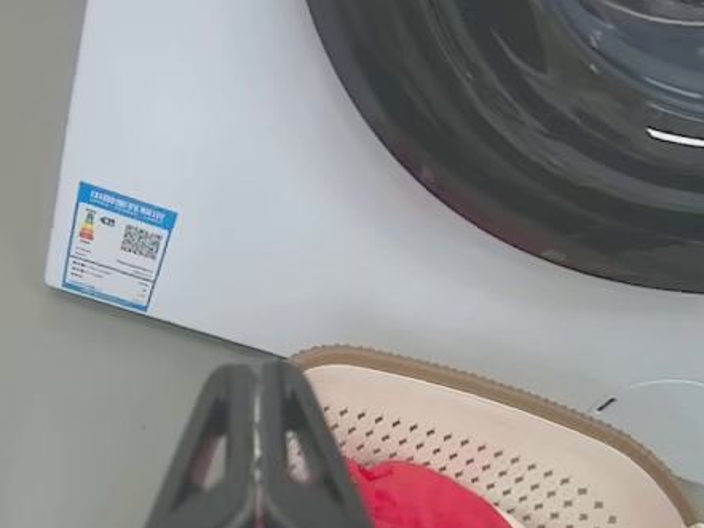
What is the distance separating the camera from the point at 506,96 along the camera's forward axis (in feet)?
1.379

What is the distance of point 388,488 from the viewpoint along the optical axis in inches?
19.81

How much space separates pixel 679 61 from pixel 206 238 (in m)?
0.301

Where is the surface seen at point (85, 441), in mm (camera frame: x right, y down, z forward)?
(-182, 122, 519)

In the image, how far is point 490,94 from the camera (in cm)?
41.9

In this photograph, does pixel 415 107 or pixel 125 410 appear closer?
pixel 415 107

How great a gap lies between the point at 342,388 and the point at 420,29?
0.713 ft

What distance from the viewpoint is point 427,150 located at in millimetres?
436

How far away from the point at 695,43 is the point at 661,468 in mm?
260

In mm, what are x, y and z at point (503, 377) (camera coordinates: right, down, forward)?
(116, 88, 617)

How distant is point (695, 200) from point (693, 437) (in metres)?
0.294

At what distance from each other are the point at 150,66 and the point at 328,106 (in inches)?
4.04

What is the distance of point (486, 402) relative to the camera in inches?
19.63

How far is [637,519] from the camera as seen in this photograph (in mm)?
533

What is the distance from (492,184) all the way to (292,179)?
0.122 meters

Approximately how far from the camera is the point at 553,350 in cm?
58.9

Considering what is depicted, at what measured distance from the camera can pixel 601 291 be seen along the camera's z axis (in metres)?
0.543

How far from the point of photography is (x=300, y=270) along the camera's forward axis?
0.542m

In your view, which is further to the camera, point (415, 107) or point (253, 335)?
point (253, 335)

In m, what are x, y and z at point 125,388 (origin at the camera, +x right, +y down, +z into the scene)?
(-0.166, 0.092, 0.559)

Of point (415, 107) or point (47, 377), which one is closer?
point (415, 107)
